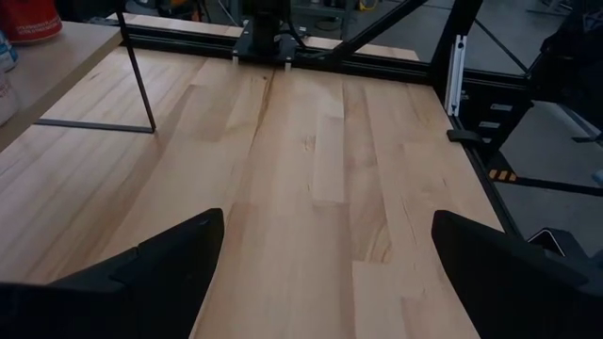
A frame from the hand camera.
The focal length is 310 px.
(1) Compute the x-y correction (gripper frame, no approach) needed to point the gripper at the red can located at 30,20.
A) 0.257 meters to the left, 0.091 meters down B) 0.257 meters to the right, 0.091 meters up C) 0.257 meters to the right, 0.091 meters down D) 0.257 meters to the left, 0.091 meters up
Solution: D) 0.257 meters to the left, 0.091 meters up
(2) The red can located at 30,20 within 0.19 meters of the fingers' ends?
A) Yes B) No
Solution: B) No
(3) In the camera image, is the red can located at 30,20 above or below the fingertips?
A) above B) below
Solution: A) above
